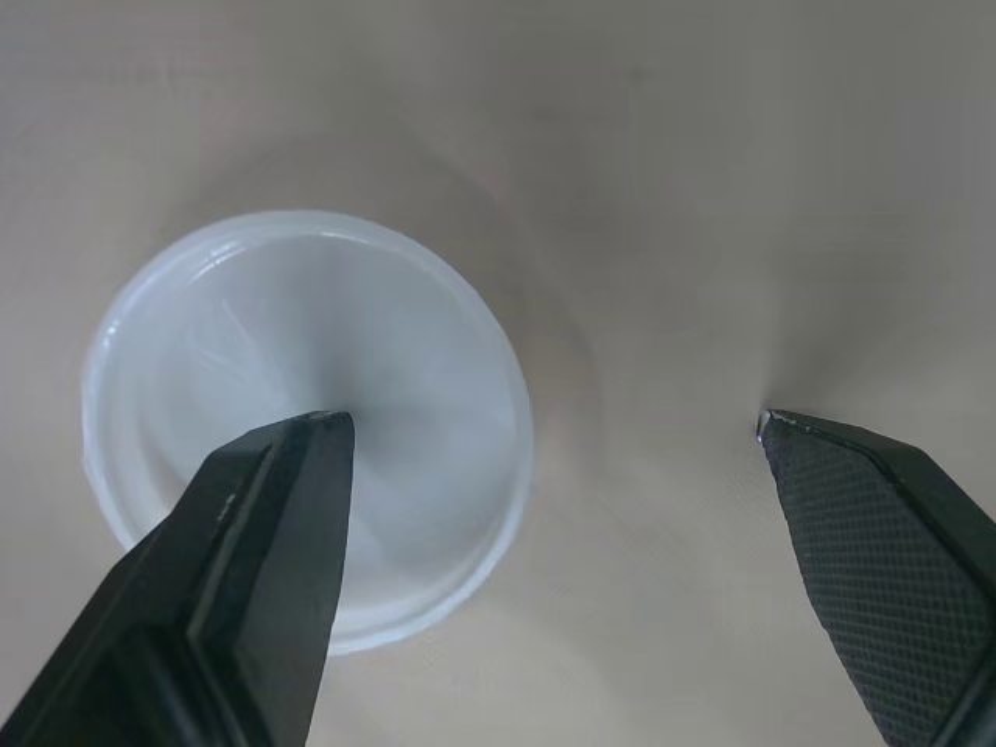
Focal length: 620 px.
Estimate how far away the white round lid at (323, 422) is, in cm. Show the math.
Physical size: about 7.4 cm
Opposite edges: (107, 313), (521, 523)
Size in the image = sqrt((521 - 107)^2 + (523 - 313)^2) = 464 px
Distance from the camera = focal length * physical size / size in the image = 620 * 7.4 / 464 = 9.9 cm
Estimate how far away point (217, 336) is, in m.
0.10
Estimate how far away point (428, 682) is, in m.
0.11
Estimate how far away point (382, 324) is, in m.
0.10
